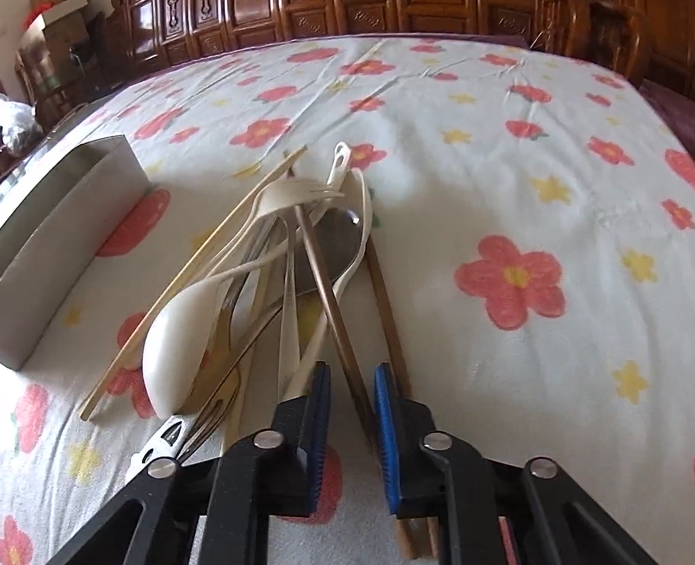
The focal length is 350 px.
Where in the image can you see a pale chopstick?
[187, 270]

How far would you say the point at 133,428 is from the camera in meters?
0.129

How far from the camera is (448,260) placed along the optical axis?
0.162m

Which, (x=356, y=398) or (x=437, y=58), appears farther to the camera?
(x=437, y=58)

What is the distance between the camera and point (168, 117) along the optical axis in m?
0.377

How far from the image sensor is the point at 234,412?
128 millimetres

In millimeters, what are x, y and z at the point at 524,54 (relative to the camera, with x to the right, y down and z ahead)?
(259, -339, 379)

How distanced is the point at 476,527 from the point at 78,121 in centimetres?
101.6

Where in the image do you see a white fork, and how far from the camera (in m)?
(293, 194), 0.157 m

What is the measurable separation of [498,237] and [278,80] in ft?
1.164

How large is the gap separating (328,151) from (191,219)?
0.108 metres

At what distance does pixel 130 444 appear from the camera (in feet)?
0.406

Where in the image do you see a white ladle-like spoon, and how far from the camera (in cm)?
[173, 349], 12.2 cm

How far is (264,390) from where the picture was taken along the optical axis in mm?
135

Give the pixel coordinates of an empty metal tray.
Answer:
(40,253)

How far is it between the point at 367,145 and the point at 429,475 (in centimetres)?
22.1

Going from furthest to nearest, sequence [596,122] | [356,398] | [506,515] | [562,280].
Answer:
[596,122], [562,280], [356,398], [506,515]

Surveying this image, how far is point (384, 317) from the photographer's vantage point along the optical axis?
148mm

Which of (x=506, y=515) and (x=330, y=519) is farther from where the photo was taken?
(x=330, y=519)

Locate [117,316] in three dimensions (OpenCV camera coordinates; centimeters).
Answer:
(-13.8, 2.0, 17.3)

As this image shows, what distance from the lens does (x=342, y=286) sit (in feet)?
0.503
